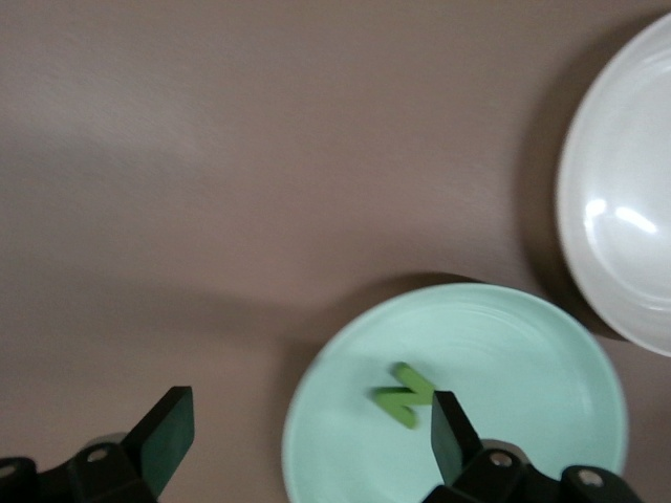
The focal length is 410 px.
At what distance from the camera does the beige plate appear in centimetres? No need to be exact. Just the number. Answer: 24
Where in the image do you see a green plate, and how far from the camera (in centimetres)? Answer: column 523, row 387, 25 centimeters
What depth would a depth sensor at the camera report for the green letter in centimetres? No need to be exact. Just the number. Answer: 23
